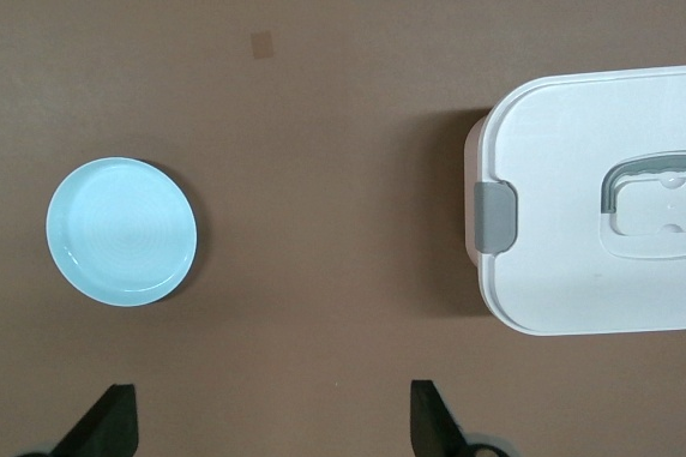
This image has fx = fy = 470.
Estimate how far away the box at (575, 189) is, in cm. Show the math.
True size: about 23.5 cm
Endpoints: (575, 74), (575, 334)
Size in pixels = 334 - 74 = 260 px
Distance = focal length * true size / size in pixels = 470 * 23.5 / 260 = 42.5 cm
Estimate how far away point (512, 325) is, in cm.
43.6
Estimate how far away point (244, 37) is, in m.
0.541
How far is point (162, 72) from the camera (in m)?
0.550
